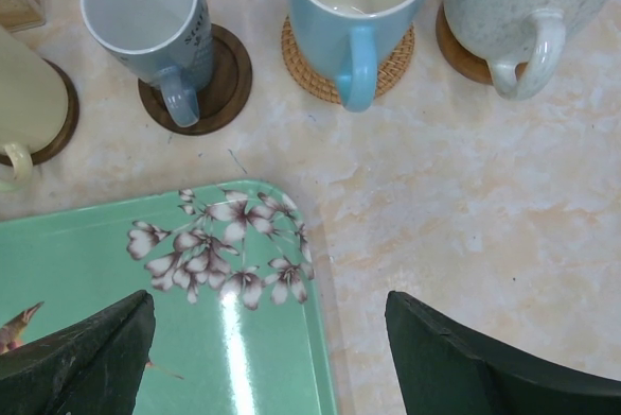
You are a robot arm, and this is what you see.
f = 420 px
(1) The coaster @ (391, 70): still ahead of the fingertips after they advance 4.5 inches in the direction they face? True or false?
Solution: True.
(2) What's the left-right separation from the fingertips to the tan mug @ (4, 99)?
Solution: Left by 6.8 inches.
(3) 2.7 inches forward along the gripper axis — would that still leave it short of the tan mug @ (4, 99)? True or false?
Solution: True.
(4) remaining fingertip advance to the glossy green tray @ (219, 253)?
Solution: ~4.5 inches.
